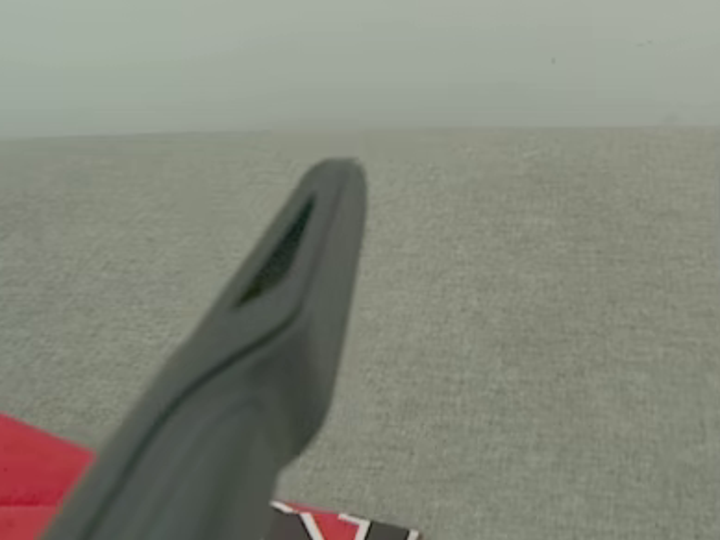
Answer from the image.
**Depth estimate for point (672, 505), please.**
28.7 cm.

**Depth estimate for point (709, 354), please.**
33.2 cm.

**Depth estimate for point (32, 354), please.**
41.5 cm.

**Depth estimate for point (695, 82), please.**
64.6 cm.

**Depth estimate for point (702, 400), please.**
31.6 cm.

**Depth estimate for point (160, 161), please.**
55.8 cm.

